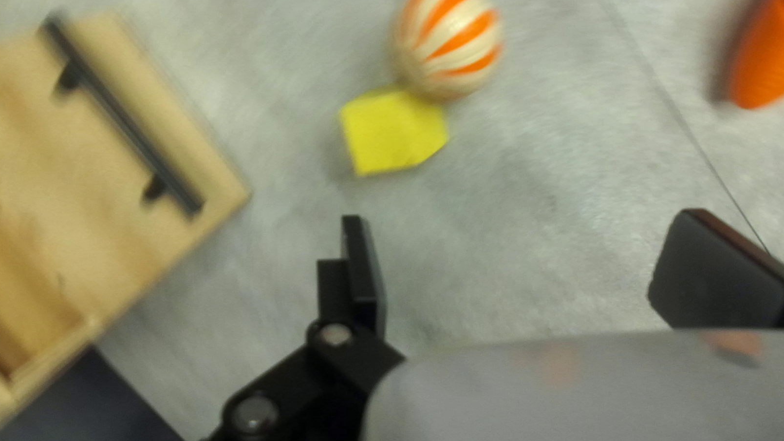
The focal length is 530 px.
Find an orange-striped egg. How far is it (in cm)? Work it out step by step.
Position in the image: (446, 30)
Endpoints: (400, 14), (494, 62)
Span in the image = sqrt((494 - 400)^2 + (62 - 14)^2) = 106 px
True span: about 4.9 cm
Distance from the camera = focal length * true span / span in the image = 530 * 4.9 / 106 = 24.5 cm
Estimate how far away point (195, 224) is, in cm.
33.2
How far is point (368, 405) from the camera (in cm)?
8.1
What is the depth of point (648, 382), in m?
0.075
